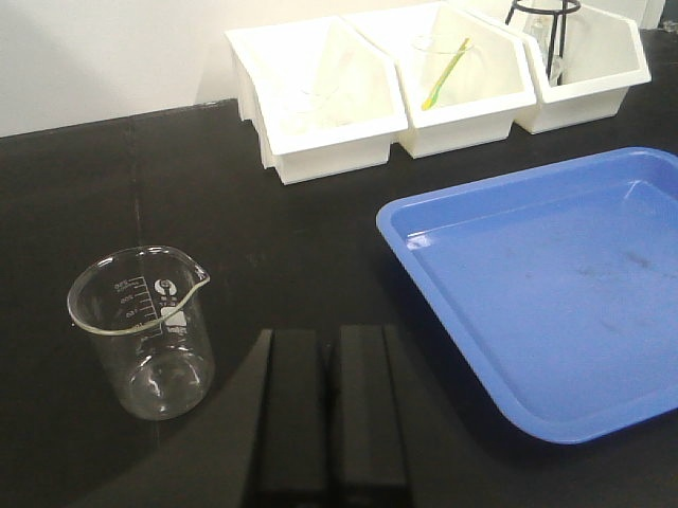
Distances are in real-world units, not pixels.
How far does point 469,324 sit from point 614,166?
269 mm

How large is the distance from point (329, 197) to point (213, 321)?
200mm

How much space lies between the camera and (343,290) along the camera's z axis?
45.6 cm

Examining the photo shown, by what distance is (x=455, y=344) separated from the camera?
1.322 ft

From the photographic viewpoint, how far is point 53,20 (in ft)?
2.156

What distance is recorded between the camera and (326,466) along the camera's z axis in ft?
0.248

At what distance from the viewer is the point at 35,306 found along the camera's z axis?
0.456 meters

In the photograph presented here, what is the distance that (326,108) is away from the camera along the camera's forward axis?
691 mm

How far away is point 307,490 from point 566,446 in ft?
1.065

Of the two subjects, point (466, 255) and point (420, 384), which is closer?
point (420, 384)

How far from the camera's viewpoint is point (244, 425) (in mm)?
80

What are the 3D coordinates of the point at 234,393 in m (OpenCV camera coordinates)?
(-0.016, 0.028, 0.089)

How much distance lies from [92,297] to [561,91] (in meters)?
0.541

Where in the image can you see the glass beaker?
(144, 334)

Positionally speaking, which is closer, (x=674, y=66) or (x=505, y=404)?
(x=505, y=404)

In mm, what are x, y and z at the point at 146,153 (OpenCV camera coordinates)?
(-230, -99, 660)

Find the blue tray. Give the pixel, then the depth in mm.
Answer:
[550, 286], 446 mm

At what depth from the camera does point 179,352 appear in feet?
1.109

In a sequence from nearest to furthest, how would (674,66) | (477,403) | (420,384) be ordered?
(420,384) → (477,403) → (674,66)
